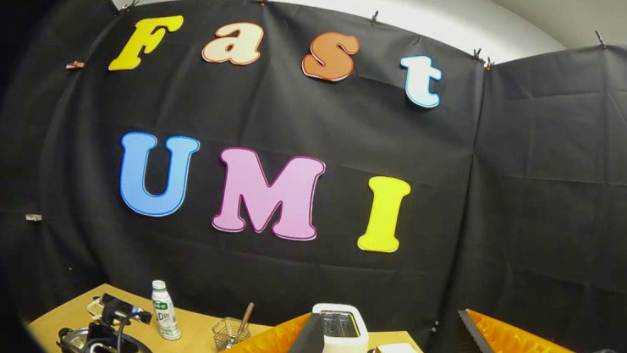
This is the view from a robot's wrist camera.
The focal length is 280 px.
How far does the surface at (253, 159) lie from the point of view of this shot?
Somewhere near 987mm.
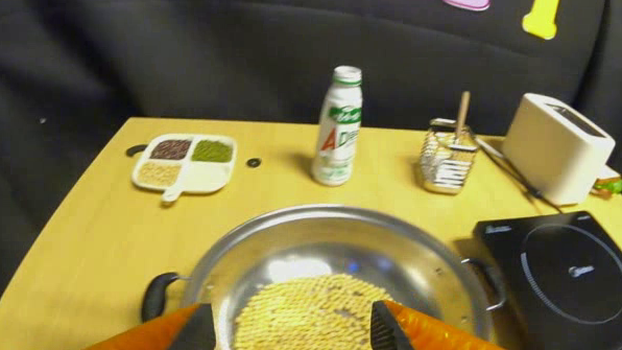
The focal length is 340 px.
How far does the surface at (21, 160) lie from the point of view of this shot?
Somewhere near 578mm.
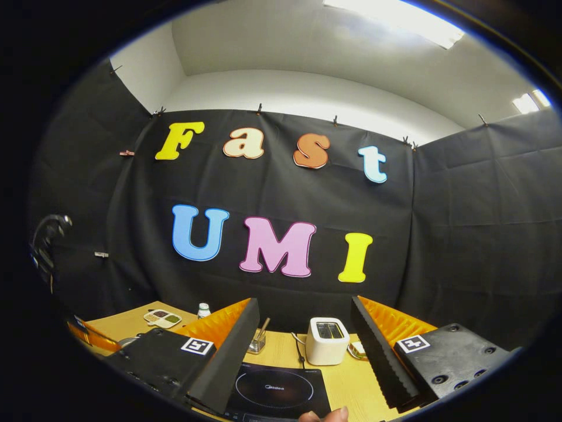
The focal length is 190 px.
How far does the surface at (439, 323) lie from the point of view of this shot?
Somewhere near 555mm.
